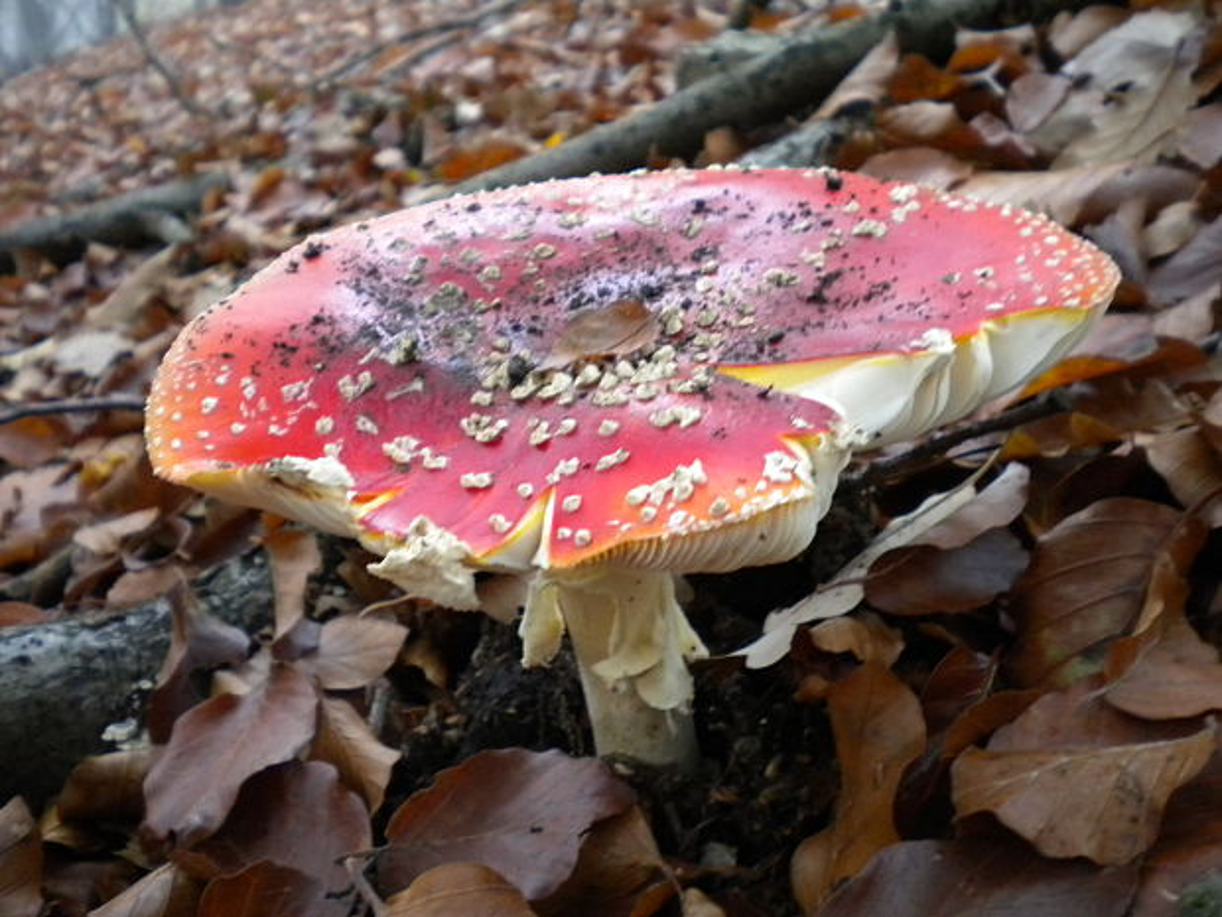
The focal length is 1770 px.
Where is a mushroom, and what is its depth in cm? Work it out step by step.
Pixel: (613, 391)
Edge pixels: (156, 470), (1102, 304)
Span in the image = √((1102 − 156)² + (470 − 304)²) = 960 px
Real span ≈ 17.9 cm
Depth = focal length × real span ÷ span in the image = 1770 × 17.9 ÷ 960 = 33.0 cm
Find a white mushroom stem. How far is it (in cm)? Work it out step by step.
Pixel: (621, 657)
Edge pixels: (570, 572), (688, 768)
Span in the image = √((688 − 570)² + (768 − 572)²) = 229 px
Real span ≈ 4.7 cm
Depth = focal length × real span ÷ span in the image = 1770 × 4.7 ÷ 229 = 36.3 cm
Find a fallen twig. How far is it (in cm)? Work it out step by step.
Pixel: (956, 438)
Edge pixels: (842, 486), (1067, 395)
Span in the image = √((1067 − 842)² + (486 − 395)²) = 243 px
Real span ≈ 5.7 cm
Depth = focal length × real span ÷ span in the image = 1770 × 5.7 ÷ 243 = 41.5 cm
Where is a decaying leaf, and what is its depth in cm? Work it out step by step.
Pixel: (1081, 775)
Edge pixels: (952, 781), (1205, 764)
Span in the image = √((1205 − 952)² + (781 − 764)²) = 254 px
Real span ≈ 4.3 cm
Depth = focal length × real span ÷ span in the image = 1770 × 4.3 ÷ 254 = 30.0 cm
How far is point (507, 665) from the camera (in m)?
0.41
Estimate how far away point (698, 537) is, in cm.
28.5
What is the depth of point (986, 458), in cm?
42.5
